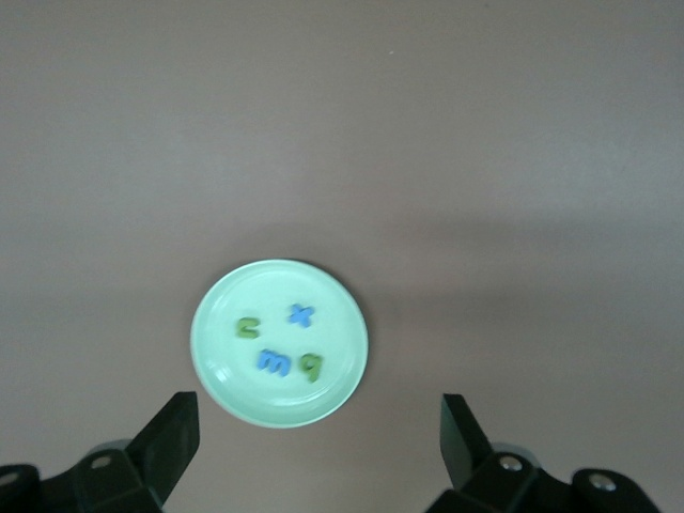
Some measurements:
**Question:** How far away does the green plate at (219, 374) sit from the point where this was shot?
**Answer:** ~490 millimetres.

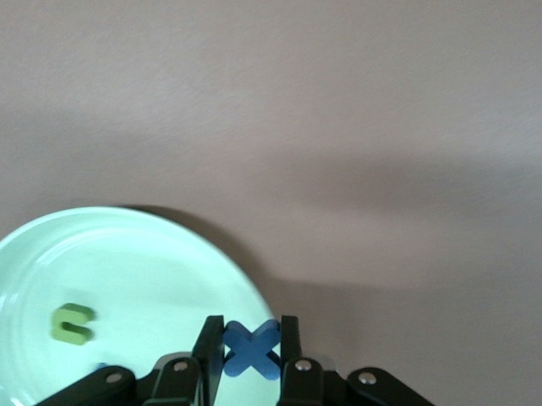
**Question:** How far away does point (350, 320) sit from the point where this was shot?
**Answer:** ~224 millimetres.

